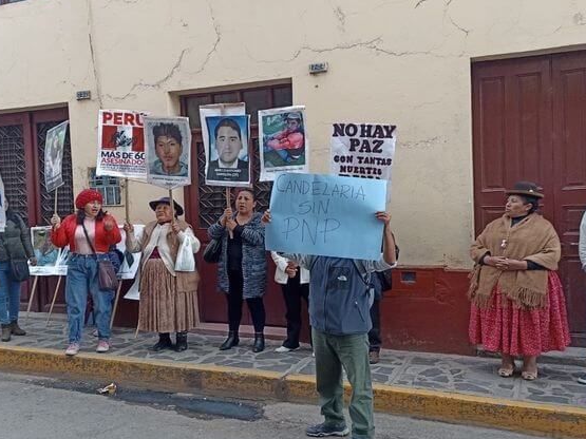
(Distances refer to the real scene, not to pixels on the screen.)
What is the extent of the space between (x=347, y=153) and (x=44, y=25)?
17.8 feet

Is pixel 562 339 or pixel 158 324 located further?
pixel 158 324

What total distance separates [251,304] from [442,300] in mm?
2012

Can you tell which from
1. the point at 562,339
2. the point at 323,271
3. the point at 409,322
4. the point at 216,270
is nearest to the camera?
the point at 323,271

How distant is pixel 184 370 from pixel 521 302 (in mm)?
3206

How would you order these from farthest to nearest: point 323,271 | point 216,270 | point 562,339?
1. point 216,270
2. point 562,339
3. point 323,271

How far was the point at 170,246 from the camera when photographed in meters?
7.32

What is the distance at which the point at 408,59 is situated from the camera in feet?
23.5

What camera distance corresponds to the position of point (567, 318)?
6.77m

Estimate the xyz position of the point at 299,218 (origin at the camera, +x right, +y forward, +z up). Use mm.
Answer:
(44, 4938, 3)

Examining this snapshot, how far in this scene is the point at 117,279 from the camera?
7.74m

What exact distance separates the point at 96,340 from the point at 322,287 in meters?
4.13

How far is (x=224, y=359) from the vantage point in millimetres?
6929

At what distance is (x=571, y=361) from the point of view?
21.5 ft

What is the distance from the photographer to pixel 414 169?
7164mm

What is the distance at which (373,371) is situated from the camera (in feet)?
21.0

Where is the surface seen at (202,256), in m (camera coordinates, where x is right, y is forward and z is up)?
(-1.14, 8.43, -0.47)

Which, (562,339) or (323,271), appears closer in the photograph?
(323,271)

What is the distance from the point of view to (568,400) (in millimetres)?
5478

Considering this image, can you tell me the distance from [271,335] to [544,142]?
11.8 ft

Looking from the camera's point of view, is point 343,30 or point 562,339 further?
point 343,30

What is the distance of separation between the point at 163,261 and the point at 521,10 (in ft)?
14.5

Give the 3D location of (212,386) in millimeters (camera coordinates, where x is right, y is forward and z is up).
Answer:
(-775, 6454, -1618)
